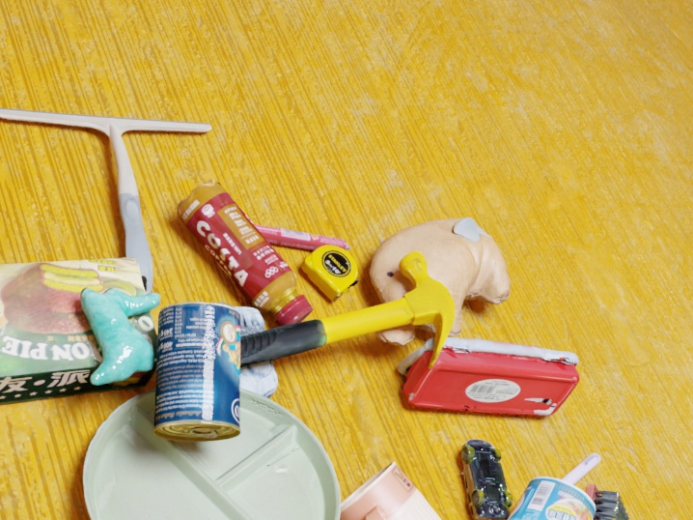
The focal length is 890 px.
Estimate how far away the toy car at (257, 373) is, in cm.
89.7
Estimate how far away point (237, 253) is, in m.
0.908
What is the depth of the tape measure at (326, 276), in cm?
99.5
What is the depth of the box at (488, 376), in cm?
98.0
